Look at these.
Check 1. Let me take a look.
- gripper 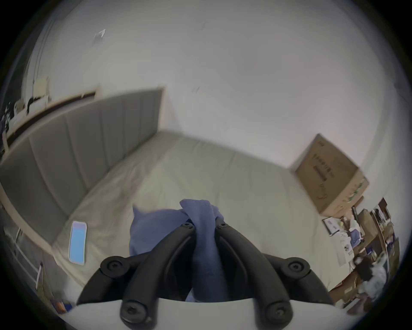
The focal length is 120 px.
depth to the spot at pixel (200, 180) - 67.3 cm
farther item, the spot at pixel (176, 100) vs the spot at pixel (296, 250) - the spot at pixel (176, 100)
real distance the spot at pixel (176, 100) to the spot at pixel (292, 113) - 101.7 cm
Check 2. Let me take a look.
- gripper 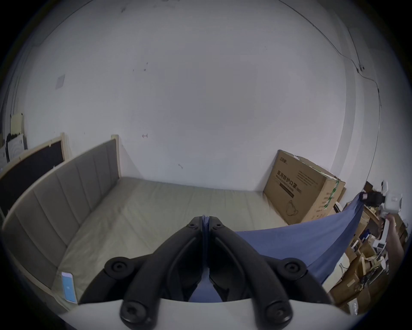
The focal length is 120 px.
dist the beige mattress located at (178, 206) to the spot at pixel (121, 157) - 69.3 cm
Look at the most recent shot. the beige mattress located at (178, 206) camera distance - 82.1 cm
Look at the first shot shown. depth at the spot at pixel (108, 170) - 49.4 cm
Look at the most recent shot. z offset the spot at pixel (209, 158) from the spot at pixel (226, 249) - 98.9 cm
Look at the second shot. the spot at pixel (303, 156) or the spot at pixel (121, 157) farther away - the spot at pixel (303, 156)
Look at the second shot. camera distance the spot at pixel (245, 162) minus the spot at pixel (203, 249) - 102.7 cm
